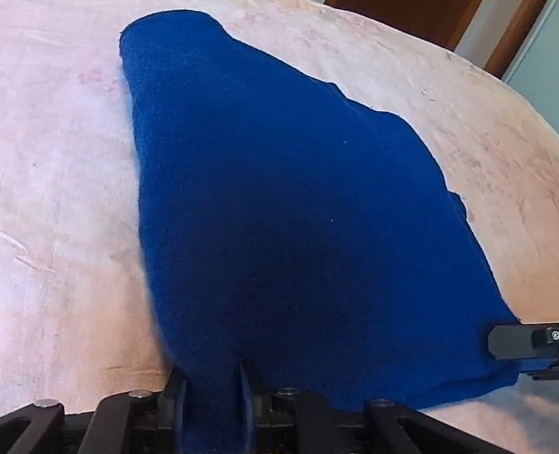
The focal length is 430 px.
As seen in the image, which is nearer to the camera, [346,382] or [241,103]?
[346,382]

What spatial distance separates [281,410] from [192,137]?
0.132 m

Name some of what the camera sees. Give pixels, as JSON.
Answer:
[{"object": "folded dark blue knitted garment", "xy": [276, 210]}]

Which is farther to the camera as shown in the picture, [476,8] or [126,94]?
[476,8]

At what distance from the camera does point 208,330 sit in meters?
0.138

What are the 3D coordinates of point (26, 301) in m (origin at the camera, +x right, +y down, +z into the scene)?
(-0.099, 0.028, 0.147)

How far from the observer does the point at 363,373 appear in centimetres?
15.8

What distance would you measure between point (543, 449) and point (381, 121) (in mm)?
264

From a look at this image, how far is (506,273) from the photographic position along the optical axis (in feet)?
0.998

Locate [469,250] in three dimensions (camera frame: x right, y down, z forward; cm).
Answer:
(11.1, 1.1, 23.3)

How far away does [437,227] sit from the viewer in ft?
0.766

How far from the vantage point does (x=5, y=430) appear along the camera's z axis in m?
0.070

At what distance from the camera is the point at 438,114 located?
1.570ft

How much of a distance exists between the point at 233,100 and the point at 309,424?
0.172 metres

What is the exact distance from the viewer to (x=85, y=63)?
0.908 feet

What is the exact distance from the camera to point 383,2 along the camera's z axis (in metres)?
2.230

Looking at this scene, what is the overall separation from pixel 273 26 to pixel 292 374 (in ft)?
1.436

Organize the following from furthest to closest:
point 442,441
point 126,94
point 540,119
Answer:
point 540,119, point 126,94, point 442,441
